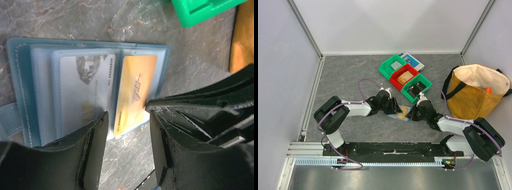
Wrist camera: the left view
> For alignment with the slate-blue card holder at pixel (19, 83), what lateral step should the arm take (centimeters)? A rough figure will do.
7 cm left.
